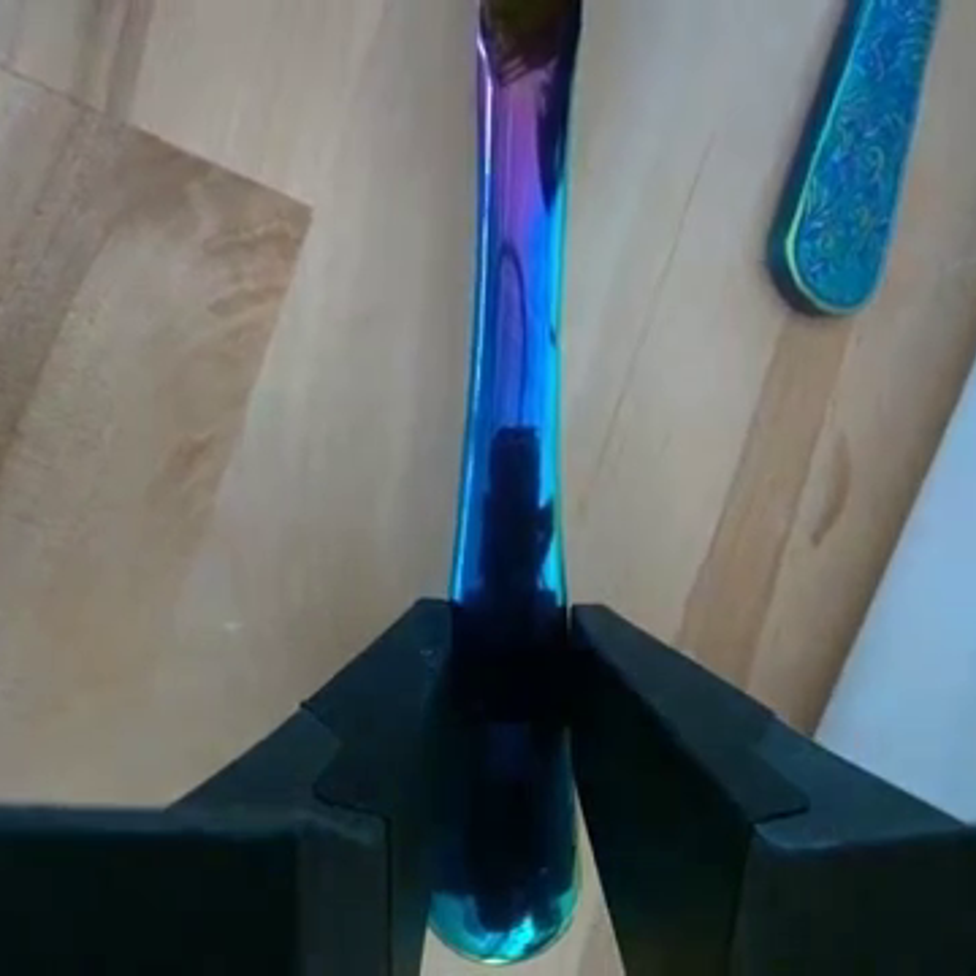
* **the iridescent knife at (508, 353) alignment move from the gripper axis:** 0.001 m left; 0.036 m up
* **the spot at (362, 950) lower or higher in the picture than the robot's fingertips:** lower
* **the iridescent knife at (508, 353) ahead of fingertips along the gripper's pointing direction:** 0.008 m
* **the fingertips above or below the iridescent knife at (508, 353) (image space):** below
